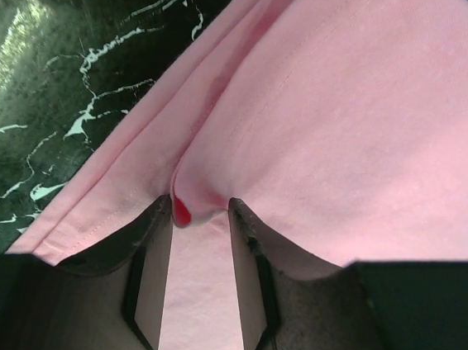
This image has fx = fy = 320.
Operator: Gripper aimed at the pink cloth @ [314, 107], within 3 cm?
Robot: Nope
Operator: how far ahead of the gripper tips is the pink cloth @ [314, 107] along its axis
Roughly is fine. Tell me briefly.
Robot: The gripper's remaining advance to be level with the pink cloth @ [314, 107] is 3 cm.
